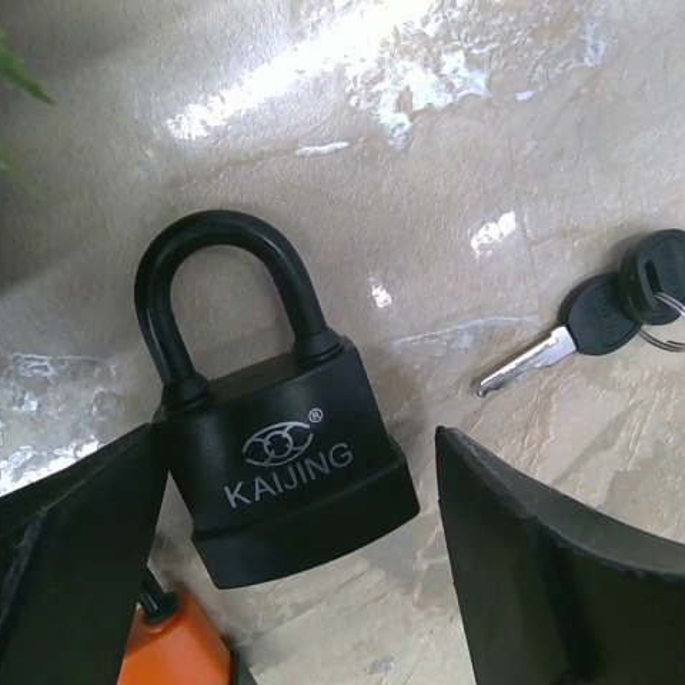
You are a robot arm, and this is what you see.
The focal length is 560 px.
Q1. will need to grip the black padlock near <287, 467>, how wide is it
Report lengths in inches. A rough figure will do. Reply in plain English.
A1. To grasp the black padlock near <287, 467>, the gripper must open about 2 in.

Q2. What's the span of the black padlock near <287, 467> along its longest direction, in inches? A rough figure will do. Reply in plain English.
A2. Based on the photo, the length of the black padlock near <287, 467> is estimated at 3 in.

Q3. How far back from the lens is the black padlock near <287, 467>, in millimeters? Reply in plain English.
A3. The black padlock near <287, 467> appears at a camera distance of 130 mm.

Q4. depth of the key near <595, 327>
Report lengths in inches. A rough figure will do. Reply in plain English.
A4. The key near <595, 327> appears at a camera distance of 6 in.

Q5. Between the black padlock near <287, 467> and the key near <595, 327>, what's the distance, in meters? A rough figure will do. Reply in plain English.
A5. A straight line from the black padlock near <287, 467> to the key near <595, 327> would be 0.10 m long.

